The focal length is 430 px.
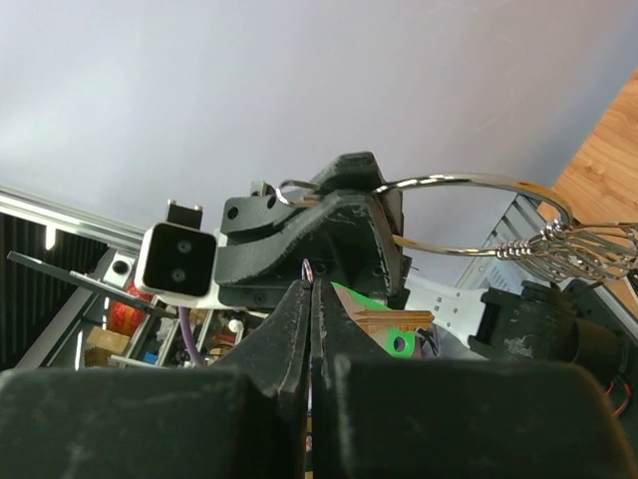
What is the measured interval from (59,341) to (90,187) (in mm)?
4115

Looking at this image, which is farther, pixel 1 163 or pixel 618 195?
pixel 1 163

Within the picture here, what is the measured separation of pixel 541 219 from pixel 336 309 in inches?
23.60

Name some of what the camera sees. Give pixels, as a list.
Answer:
- large silver keyring (472,178)

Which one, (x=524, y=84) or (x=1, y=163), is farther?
(x=1, y=163)

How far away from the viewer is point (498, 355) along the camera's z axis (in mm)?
398

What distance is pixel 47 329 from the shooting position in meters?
4.09

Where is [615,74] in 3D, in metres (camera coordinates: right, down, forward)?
(0.408, -0.227, 0.587)

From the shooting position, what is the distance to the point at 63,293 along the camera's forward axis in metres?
4.14

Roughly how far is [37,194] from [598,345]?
0.82 m

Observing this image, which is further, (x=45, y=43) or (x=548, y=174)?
(x=548, y=174)

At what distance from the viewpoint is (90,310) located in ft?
13.75

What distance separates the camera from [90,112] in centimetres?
63.0

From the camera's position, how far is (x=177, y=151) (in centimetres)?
66.4

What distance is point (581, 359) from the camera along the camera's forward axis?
0.40m

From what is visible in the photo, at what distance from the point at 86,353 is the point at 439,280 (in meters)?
4.15

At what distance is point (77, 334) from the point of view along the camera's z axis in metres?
4.13

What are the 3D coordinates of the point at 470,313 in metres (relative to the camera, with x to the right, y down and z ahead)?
(0.156, 0.076, 0.443)
